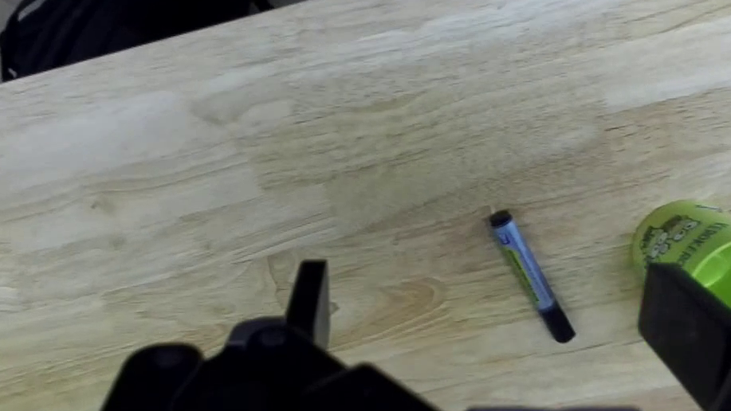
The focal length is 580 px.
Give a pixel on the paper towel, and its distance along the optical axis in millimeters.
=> I can't spot any paper towel.
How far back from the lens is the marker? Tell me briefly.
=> Relative to the camera, the marker sits at a depth of 474 mm.
